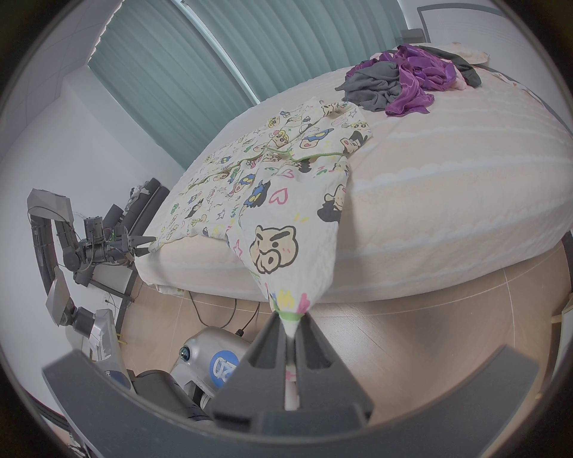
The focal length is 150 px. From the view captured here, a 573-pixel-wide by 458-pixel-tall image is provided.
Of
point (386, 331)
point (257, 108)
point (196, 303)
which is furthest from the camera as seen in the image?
point (257, 108)

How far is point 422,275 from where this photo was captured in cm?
15.7

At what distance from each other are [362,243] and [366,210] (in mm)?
35

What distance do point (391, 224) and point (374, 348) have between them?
1.443 feet

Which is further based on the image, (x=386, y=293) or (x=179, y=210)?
(x=179, y=210)

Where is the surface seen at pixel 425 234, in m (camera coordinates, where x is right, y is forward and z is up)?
(0.141, 0.123, -0.006)

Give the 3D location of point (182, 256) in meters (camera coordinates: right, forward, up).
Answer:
(-0.222, 0.288, -0.059)

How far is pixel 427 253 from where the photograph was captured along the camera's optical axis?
0.133m

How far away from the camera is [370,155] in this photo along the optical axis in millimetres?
171

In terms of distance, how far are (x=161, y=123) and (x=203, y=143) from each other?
67.9 cm

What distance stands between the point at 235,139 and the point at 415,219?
660 millimetres

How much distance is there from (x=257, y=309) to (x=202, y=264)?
1.350 ft

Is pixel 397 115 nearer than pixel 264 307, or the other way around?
pixel 397 115

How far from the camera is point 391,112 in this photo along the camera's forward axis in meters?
0.194

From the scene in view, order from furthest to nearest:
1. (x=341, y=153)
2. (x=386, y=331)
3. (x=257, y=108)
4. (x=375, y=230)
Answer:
(x=257, y=108) > (x=386, y=331) > (x=341, y=153) > (x=375, y=230)

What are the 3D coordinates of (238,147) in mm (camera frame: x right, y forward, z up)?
(-160, 460, 268)

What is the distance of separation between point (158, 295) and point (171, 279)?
3.368ft

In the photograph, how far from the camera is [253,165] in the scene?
29.9cm

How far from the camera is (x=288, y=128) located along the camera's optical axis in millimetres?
314

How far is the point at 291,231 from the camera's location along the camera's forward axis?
0.314 feet

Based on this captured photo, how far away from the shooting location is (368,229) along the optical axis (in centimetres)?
14.3

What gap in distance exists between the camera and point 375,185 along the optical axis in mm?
147

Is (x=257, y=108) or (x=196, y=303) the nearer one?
(x=196, y=303)
